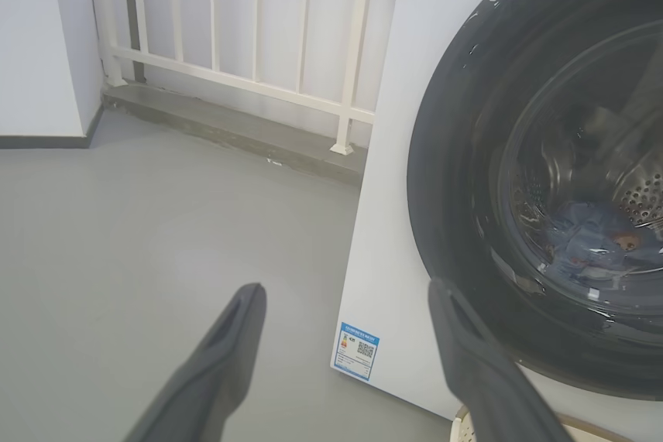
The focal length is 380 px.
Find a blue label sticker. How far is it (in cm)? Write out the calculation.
Pixel: (358, 349)
Opposite edges: (336, 347), (374, 356)
Size in the image = √((374 - 336)² + (356 - 347)²) = 39 px
Physical size ≈ 6.5 cm
Distance from the camera = focal length · physical size / size in the image = 380 · 6.5 / 39 = 63.3 cm
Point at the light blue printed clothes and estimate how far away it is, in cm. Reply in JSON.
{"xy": [590, 243], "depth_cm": 47.4}
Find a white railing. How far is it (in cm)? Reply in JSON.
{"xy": [255, 30], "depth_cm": 125.6}
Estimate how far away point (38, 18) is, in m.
1.081
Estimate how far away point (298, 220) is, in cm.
111.8
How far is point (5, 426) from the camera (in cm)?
50.7
